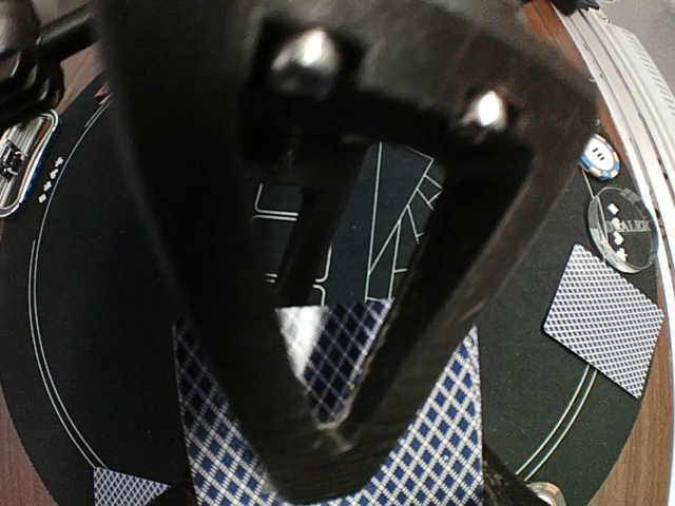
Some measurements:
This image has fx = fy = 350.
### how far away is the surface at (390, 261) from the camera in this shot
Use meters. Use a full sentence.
In this image, the depth of the surface at (390, 261) is roughly 0.181m.

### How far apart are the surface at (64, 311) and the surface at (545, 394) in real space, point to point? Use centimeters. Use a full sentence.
A straight line from the surface at (64, 311) to the surface at (545, 394) would be 28.0cm long.

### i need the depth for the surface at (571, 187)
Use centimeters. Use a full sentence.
The depth of the surface at (571, 187) is 19.9cm.

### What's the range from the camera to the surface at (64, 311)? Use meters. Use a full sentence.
The z-distance from the camera to the surface at (64, 311) is 0.170m.

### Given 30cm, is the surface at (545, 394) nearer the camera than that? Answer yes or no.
yes

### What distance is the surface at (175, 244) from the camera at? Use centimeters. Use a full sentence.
From the viewpoint of this photo, the surface at (175, 244) is 3.0cm away.

